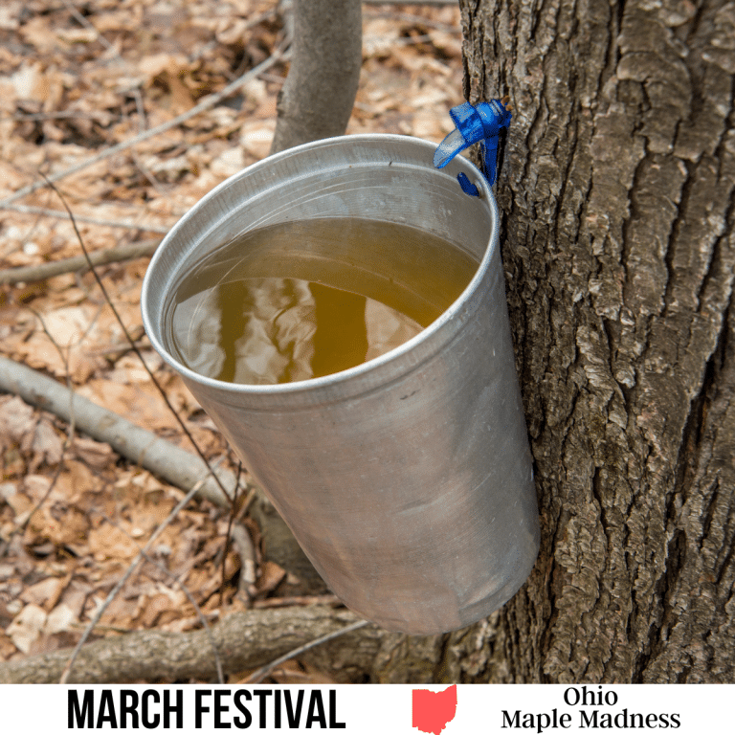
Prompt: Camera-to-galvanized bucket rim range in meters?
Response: Approximately 0.614 metres.

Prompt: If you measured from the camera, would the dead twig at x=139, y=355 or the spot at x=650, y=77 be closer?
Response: The spot at x=650, y=77, it seems.

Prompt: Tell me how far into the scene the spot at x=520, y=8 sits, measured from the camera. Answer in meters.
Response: 0.655 metres from the camera.

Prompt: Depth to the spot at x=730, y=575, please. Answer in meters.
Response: Maybe 0.756 metres.

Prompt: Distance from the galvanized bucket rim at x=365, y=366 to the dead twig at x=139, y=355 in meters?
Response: Best guess: 0.504 metres.

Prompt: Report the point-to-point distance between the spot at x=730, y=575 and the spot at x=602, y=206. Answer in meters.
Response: Straight line: 0.293 metres.

